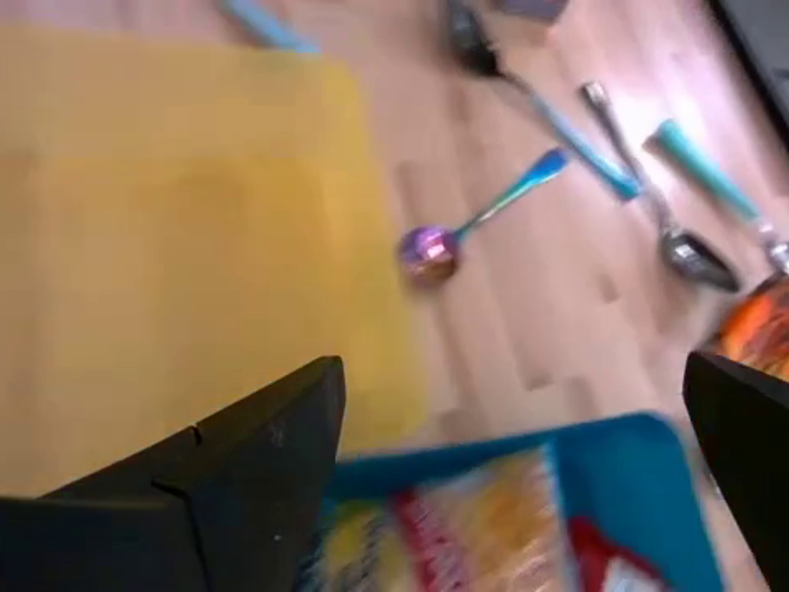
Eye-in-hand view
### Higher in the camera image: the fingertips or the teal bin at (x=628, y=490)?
the fingertips

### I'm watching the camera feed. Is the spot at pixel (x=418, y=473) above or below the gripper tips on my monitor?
below

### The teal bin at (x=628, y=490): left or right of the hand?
right

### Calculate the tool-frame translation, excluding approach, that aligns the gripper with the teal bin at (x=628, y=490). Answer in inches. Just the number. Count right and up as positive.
(2.6, -5.1)

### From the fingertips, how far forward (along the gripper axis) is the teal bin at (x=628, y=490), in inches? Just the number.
4.7

